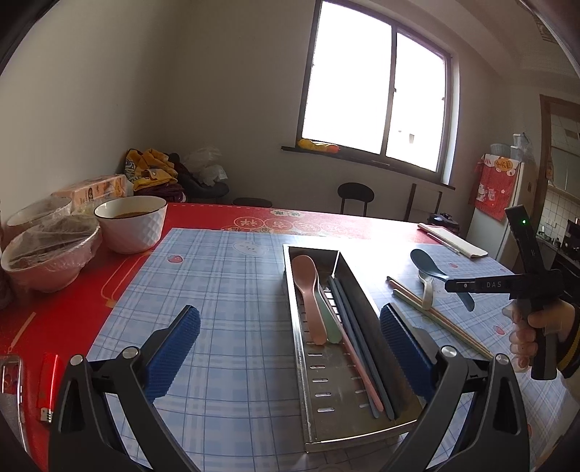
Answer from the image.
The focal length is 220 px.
The pink spoon at pixel (x=308, y=291) and the metal tray at pixel (x=319, y=399): which one is nearer to the camera?
metal tray
the surface at (x=409, y=349) vs the surface at (x=363, y=219), which is further away
surface at (x=363, y=219)
Figure out whether the surface at (x=458, y=207) or the surface at (x=375, y=91) is nearer the camera.
surface at (x=375, y=91)
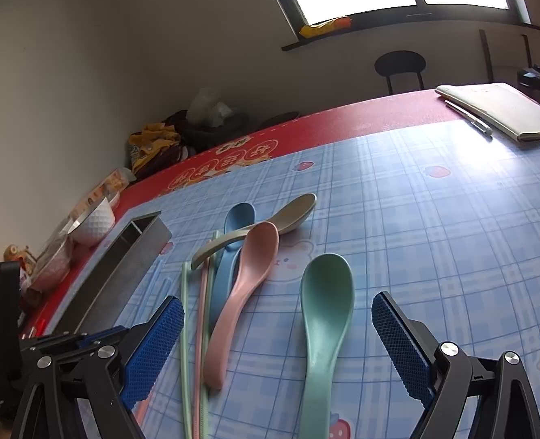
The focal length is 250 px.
The surface at (x=167, y=432) and the pen at pixel (x=470, y=118): which one is nearer to the camera?
surface at (x=167, y=432)
the surface at (x=375, y=140) vs the green spoon at pixel (x=324, y=328), which is further away
surface at (x=375, y=140)
Figure out whether the surface at (x=373, y=168) or the surface at (x=150, y=184) is nearer the camera.
surface at (x=373, y=168)
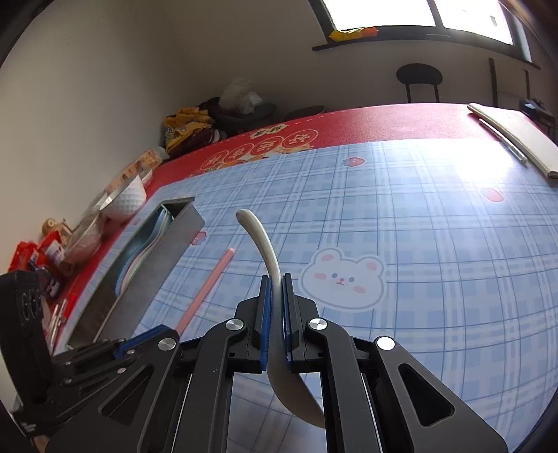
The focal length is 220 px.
The surface at (x=438, y=349) and the surface at (x=435, y=147): which one is nearer to the camera?
surface at (x=438, y=349)
the surface at (x=180, y=104) vs the surface at (x=164, y=271), which is further away
surface at (x=180, y=104)
Figure out whether the surface at (x=411, y=188) or the surface at (x=273, y=294) is nearer the camera.
surface at (x=273, y=294)
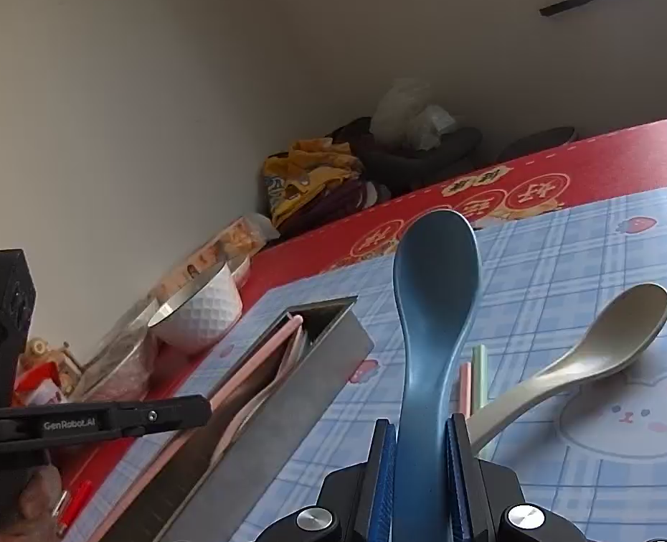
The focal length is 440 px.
The blue spoon at pixel (x=433, y=311) and the tray at pixel (x=282, y=419): which one is nearer to the camera?
blue spoon
the surface at (x=250, y=60) vs the beige spoon at pixel (x=576, y=369), which is further away
surface at (x=250, y=60)
Figure out whether the surface at (x=311, y=29) or the surface at (x=138, y=302) is nearer the camera.
surface at (x=138, y=302)
